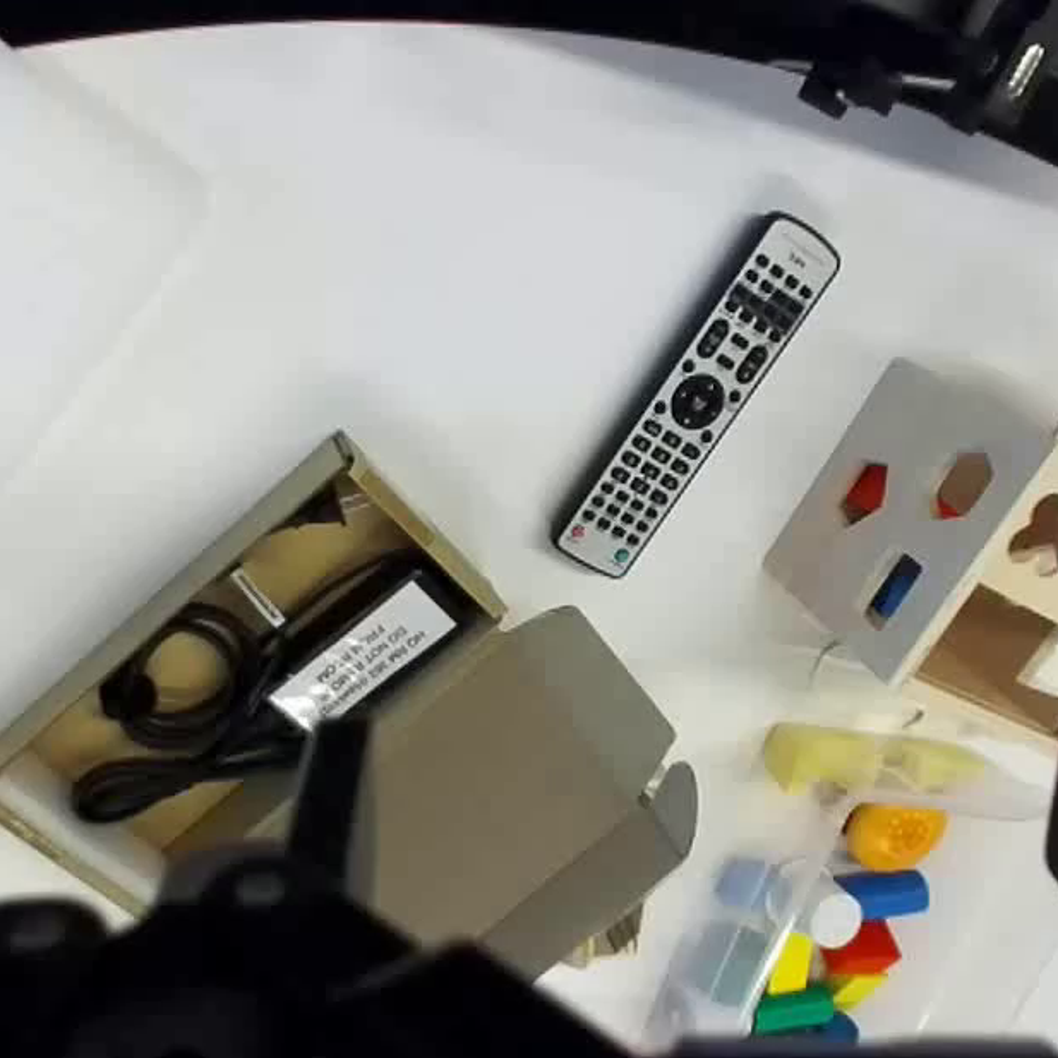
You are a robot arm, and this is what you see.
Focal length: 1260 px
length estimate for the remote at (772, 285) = 0.20 m.
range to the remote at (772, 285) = 0.63 m.
